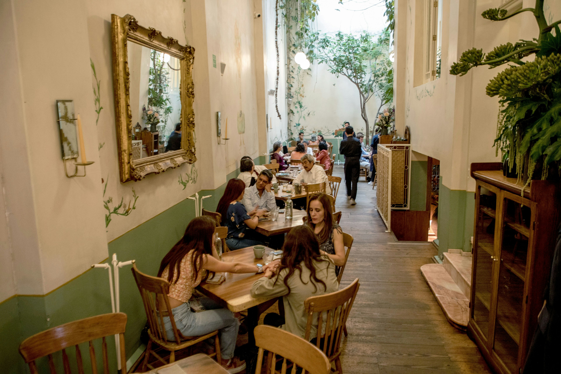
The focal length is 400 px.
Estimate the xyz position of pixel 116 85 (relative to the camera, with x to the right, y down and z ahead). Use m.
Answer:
(-1.15, -0.71, 2.78)

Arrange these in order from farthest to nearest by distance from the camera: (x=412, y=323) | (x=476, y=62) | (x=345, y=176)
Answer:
(x=345, y=176), (x=412, y=323), (x=476, y=62)

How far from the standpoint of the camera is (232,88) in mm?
6211

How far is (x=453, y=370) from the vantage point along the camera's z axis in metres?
3.03

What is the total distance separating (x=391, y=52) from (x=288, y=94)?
14.3ft

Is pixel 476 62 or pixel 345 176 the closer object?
pixel 476 62

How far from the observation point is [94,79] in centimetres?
256

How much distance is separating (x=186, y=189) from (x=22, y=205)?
2505 mm

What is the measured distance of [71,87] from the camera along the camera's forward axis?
82.8 inches

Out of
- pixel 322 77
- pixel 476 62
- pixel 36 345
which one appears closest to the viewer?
pixel 36 345

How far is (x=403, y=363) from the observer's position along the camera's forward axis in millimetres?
3131

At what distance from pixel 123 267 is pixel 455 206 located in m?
3.84

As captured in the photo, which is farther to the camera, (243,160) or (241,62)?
(241,62)

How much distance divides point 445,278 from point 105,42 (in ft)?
13.9

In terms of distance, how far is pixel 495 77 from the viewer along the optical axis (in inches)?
82.1

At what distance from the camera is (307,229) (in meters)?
2.62

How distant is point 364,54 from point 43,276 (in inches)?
575

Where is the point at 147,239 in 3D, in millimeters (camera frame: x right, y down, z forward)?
(-1127, 450, 3365)

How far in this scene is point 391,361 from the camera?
10.4 ft

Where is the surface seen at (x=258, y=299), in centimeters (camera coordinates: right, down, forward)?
(-14, 73, 255)

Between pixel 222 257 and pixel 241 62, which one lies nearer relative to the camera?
pixel 222 257

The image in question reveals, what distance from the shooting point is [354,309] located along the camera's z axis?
13.4 feet

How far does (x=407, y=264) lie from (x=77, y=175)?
172 inches
